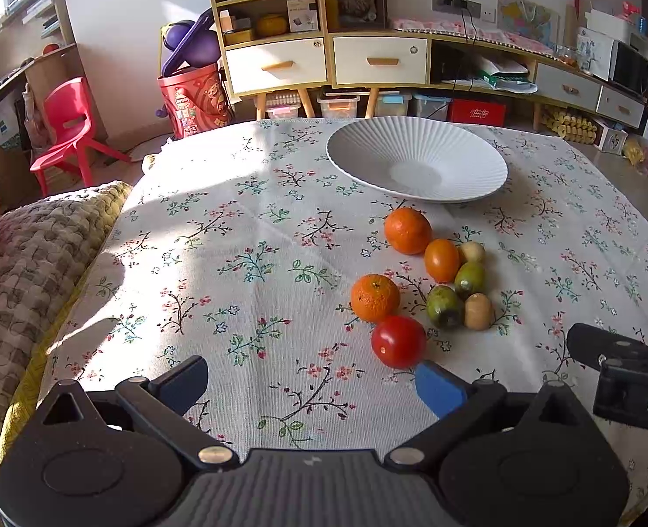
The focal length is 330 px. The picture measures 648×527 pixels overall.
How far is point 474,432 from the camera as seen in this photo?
6.8 centimetres

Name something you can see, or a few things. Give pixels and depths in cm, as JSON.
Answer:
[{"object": "bench", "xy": [244, 215], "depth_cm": 33.9}, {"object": "empty white plate", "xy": [416, 160], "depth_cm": 39.3}, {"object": "fruits", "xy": [441, 263], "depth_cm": 25.2}]

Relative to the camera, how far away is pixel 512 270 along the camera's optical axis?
0.263 metres

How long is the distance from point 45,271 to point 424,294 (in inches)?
14.97

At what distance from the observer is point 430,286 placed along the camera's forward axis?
26.2 cm

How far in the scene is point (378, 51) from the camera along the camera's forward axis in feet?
3.344

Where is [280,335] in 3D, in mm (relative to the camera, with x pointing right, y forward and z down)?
(-32, 234, 53)

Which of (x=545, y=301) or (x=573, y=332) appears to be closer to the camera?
(x=573, y=332)

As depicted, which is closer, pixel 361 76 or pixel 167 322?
pixel 167 322

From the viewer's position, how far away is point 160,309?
0.253 m

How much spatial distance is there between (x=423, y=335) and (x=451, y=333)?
0.120ft

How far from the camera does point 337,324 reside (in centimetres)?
23.9

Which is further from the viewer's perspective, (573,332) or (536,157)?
(536,157)

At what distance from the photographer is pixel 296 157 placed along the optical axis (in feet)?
1.402

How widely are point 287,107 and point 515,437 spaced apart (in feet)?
4.427

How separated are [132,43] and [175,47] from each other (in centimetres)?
39.4

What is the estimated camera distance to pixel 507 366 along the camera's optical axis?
0.200 meters

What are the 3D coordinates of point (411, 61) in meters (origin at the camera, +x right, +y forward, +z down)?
(0.339, 1.048, -0.783)
